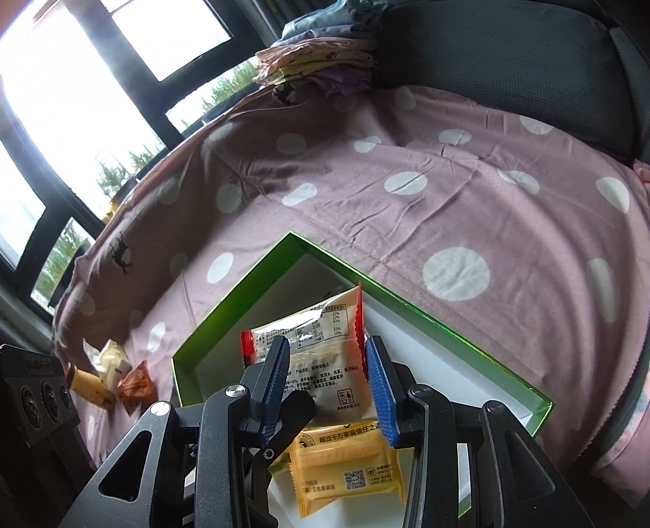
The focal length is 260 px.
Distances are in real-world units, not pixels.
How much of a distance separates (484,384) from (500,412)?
0.392 feet

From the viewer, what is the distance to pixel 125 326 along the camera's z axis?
0.522 metres

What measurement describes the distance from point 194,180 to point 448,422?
0.643 metres

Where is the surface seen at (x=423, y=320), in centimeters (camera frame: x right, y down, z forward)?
(6.1, 3.5, 14.8)

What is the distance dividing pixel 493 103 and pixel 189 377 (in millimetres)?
672

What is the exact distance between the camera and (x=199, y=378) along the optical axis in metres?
0.252

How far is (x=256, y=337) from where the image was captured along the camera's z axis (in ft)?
0.493

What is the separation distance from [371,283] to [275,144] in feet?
1.625

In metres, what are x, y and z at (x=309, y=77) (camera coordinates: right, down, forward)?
(-0.040, -0.487, 0.539)

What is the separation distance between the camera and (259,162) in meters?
0.532

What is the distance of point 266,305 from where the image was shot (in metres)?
0.284

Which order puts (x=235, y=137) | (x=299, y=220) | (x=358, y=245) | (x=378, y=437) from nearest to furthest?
(x=378, y=437) < (x=358, y=245) < (x=299, y=220) < (x=235, y=137)

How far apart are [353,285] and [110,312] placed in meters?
0.666

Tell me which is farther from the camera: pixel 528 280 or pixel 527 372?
pixel 528 280

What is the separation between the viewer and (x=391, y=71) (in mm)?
525

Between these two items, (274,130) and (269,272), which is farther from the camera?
(274,130)

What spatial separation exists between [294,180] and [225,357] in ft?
1.195

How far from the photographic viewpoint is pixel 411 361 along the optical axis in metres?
0.195

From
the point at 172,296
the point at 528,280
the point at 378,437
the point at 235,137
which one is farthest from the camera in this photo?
the point at 235,137

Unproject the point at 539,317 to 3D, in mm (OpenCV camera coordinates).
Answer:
(186, 44, 161)

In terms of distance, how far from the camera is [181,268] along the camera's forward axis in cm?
53.4

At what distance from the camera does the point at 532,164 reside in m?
0.282

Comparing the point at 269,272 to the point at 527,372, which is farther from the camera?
the point at 269,272
